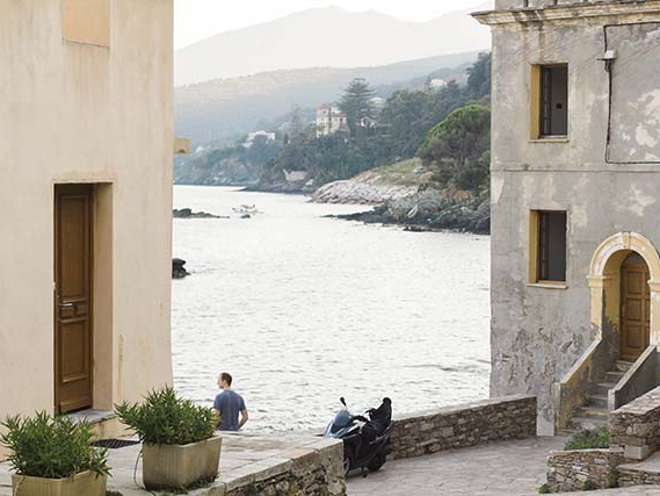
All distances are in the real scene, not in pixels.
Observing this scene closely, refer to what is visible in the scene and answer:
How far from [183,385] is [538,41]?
2411 centimetres

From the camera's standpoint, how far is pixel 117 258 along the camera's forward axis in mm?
10859

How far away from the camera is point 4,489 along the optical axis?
842cm

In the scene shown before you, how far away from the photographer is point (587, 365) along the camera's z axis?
22167mm

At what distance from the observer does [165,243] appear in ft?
37.9

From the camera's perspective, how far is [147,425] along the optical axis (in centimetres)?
857

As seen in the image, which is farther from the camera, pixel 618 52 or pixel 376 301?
pixel 376 301

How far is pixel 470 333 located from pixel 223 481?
51140mm

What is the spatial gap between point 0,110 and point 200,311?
197ft

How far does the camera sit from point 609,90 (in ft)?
74.1

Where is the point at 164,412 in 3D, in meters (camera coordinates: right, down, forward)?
(-1.15, 1.14, 8.59)

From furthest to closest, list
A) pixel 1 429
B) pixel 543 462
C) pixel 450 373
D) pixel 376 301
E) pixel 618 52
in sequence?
1. pixel 376 301
2. pixel 450 373
3. pixel 618 52
4. pixel 543 462
5. pixel 1 429

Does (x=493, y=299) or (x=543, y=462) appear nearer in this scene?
(x=543, y=462)

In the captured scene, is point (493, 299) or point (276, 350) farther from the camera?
point (276, 350)

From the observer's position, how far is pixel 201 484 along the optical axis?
28.7 feet

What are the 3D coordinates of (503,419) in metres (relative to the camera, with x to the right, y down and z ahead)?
(3.00, 2.96, 21.35)

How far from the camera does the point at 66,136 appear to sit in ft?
33.3

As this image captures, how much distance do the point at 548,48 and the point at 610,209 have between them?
3318mm

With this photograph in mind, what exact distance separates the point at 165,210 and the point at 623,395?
1161cm

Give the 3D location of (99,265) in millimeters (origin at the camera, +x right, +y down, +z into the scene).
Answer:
(-2012, 152, 10829)

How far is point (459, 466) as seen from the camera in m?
18.1

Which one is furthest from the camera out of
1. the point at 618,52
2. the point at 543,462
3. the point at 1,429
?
the point at 618,52

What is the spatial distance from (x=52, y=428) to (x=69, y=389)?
9.53 ft
